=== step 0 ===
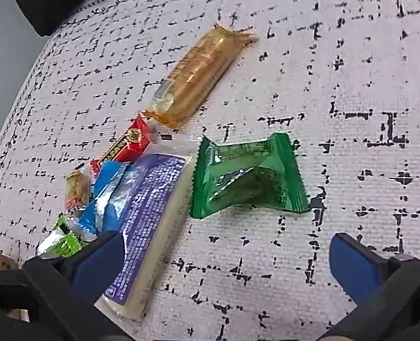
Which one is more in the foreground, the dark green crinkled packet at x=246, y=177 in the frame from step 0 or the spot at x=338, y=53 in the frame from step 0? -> In the comparison between the dark green crinkled packet at x=246, y=177 in the frame from step 0 and the spot at x=338, y=53 in the frame from step 0, the closer to the camera is the dark green crinkled packet at x=246, y=177 in the frame from step 0.
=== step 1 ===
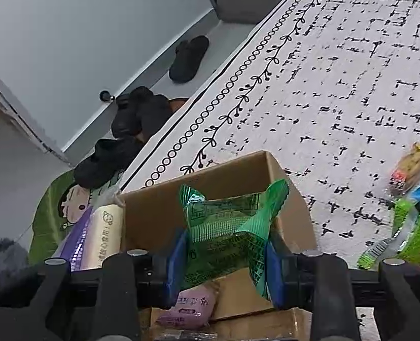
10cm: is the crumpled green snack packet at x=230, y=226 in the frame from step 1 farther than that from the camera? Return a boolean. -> true
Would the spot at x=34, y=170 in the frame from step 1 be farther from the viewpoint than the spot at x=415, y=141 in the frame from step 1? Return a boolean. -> true
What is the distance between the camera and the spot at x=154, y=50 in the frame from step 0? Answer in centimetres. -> The distance between the lens and the spot at x=154, y=50 in the frame from step 0 is 37.1cm.
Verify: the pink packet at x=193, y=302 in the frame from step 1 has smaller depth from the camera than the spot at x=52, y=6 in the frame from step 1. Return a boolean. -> true
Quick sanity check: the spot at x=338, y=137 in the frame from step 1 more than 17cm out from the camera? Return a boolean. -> true
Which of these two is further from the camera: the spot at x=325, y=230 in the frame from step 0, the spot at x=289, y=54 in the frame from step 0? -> When the spot at x=325, y=230 in the frame from step 0 and the spot at x=289, y=54 in the frame from step 0 are compared by camera distance, the farther is the spot at x=289, y=54 in the frame from step 0.
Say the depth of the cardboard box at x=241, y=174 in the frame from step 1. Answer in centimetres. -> Looking through the camera, the cardboard box at x=241, y=174 in the frame from step 1 is about 25.8cm away.
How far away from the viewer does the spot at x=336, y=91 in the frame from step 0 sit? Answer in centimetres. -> From where the picture was taken, the spot at x=336, y=91 in the frame from step 0 is about 22.0cm away.
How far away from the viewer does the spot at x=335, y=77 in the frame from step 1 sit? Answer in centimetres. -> The spot at x=335, y=77 in the frame from step 1 lies at roughly 39.2cm from the camera.
